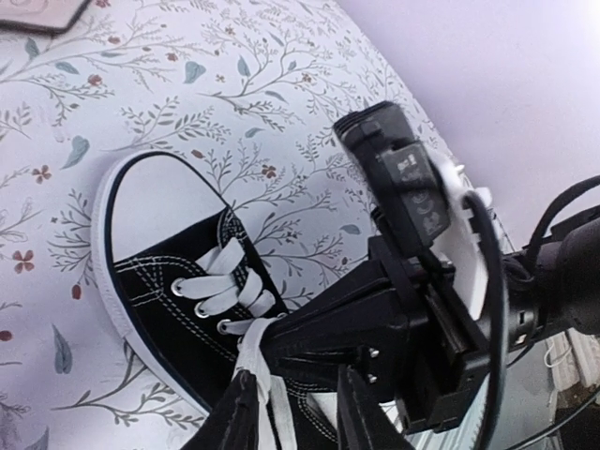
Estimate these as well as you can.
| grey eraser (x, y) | not in the image |
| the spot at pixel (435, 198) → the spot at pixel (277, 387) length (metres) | 0.125 |
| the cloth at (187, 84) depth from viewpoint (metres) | 0.243 |
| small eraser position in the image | not in the image |
